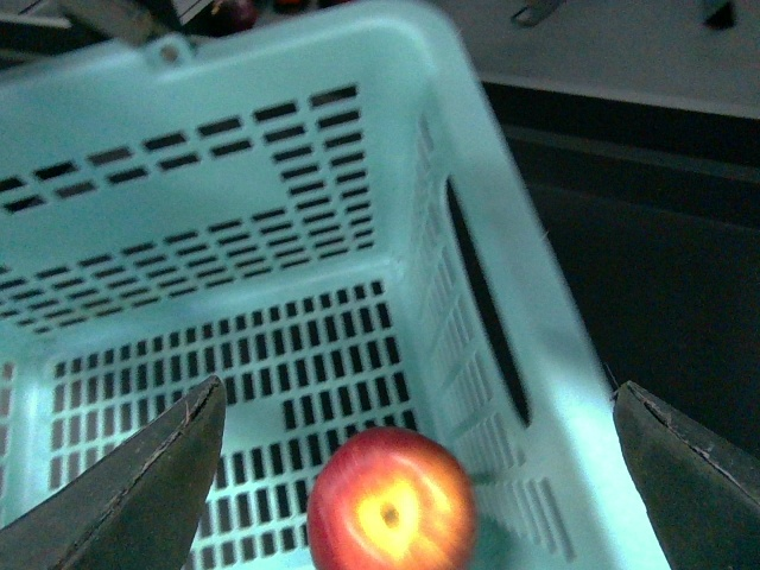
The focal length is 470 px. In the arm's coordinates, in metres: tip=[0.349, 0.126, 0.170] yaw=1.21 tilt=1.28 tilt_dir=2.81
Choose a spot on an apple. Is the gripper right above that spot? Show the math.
Apple: pixel (392, 505)
Where the gripper would land: (422, 559)
Offset right in the image ≈ -0.012 m
Offset up in the image ≈ 0.021 m
Image right, in the arm's axes = (cos(yaw), sin(yaw)) = (cos(1.21), sin(1.21)) = (0.353, 0.936)
Image up, in the arm's axes = (-sin(yaw), cos(yaw)) = (-0.936, 0.353)
Move = offset right * image right + offset up * image up = -0.012 * (0.353, 0.936) + 0.021 * (-0.936, 0.353) = (-0.024, -0.004) m
New position = tip + move = (0.349, 0.126) + (-0.024, -0.004) = (0.325, 0.122) m
Distance to move = sqrt((-0.024)^2 + (-0.004)^2) = 0.024 m
Lined up (within 0.02 m)? 0.024 >= 0.02, so no
